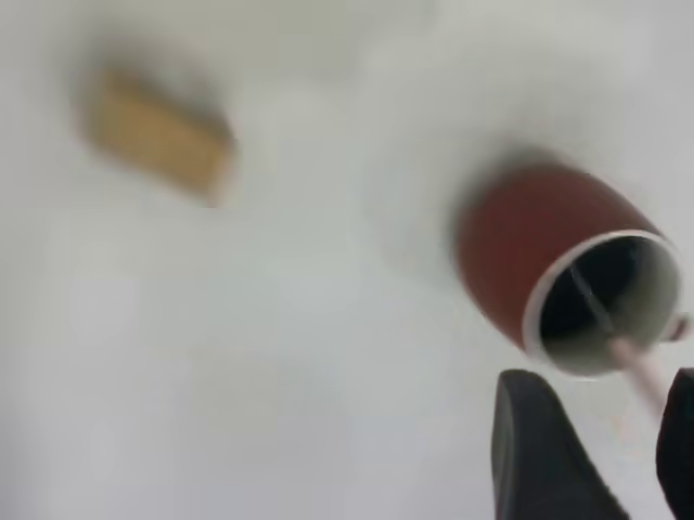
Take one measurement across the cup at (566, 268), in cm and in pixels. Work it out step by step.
Real size ~ 12.2 cm
Endpoints: (484, 190), (649, 347)
Size in the image = sqrt((649 - 484)**2 + (347 - 190)**2) = 228 px
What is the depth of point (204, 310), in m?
0.39
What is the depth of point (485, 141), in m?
0.38
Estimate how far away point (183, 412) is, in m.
0.41
